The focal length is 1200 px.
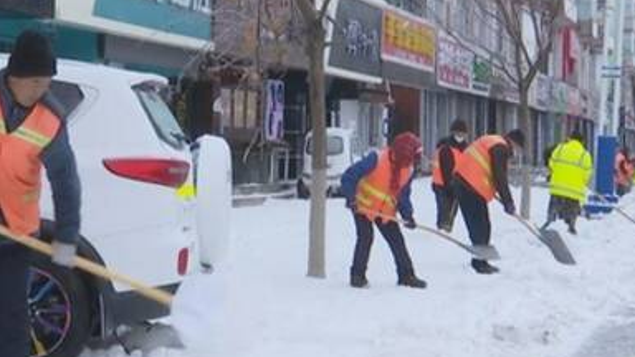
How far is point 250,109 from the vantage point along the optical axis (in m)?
25.8

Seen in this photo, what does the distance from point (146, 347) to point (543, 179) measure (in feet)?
113

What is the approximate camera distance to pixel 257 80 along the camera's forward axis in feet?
73.9

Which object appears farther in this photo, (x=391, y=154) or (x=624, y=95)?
(x=624, y=95)

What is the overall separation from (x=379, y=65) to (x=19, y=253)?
25.6 meters

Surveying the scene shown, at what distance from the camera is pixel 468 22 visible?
4017 centimetres

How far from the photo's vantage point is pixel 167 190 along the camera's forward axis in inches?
266

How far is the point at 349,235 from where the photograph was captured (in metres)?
16.4

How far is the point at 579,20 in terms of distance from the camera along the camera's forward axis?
63.5 m

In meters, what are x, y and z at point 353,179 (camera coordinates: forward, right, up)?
(10.80, 0.32, -0.01)

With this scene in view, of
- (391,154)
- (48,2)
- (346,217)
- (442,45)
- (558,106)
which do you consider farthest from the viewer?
(558,106)

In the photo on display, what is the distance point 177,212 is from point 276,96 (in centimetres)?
2043

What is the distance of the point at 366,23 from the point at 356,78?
1.38m

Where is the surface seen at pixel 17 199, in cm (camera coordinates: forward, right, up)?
(554, -138, -10)

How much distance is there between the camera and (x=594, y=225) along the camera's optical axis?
18980 mm

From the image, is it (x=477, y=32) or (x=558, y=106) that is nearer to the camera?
(x=477, y=32)

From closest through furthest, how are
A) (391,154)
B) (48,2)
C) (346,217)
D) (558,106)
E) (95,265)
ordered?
(95,265), (391,154), (48,2), (346,217), (558,106)

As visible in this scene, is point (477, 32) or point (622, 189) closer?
point (622, 189)

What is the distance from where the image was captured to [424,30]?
34.8 meters

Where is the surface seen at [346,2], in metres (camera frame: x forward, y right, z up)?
(28.33, 0.68, 4.14)

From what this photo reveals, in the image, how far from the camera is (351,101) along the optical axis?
32440 millimetres

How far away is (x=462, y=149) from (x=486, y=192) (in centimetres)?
104

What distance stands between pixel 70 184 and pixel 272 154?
870 inches
